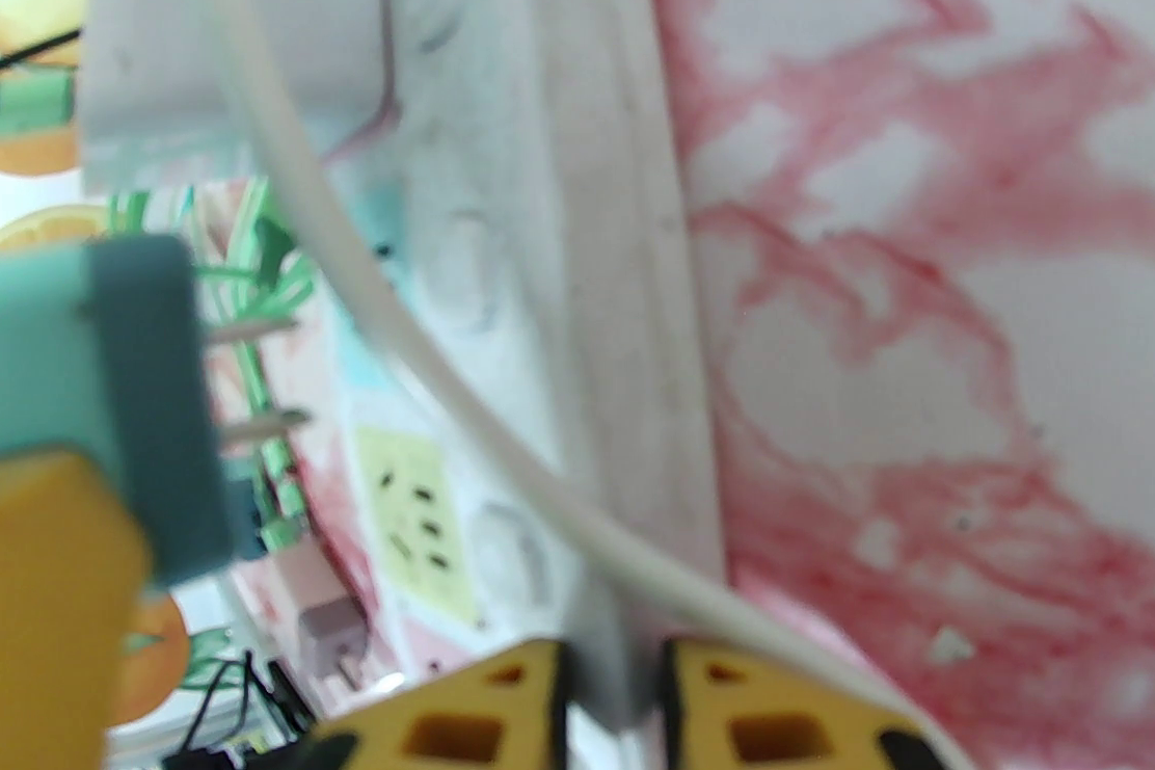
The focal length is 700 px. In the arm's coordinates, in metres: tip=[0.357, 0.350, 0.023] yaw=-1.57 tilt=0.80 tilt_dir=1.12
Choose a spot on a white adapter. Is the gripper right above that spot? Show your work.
White adapter: pixel (152, 111)
Where the gripper would land: (637, 676)
Offset right in the image ~ -0.047 m
Offset up in the image ~ 0.081 m
Image right, in the arm's axes = (cos(yaw), sin(yaw)) = (cos(-1.57), sin(-1.57)) = (0.001, -1.000)
Image up, in the arm's axes = (-sin(yaw), cos(yaw)) = (1.000, 0.001)
Move = offset right * image right + offset up * image up = -0.047 * (0.001, -1.000) + 0.081 * (1.000, 0.001) = (0.081, 0.047) m
Target = tip + move = (0.357, 0.350) + (0.081, 0.047) = (0.438, 0.397) m
Length of the move = sqrt(0.081**2 + 0.047**2) = 0.094 m
Lined up (within 0.02 m)? 0.094 >= 0.02, so no
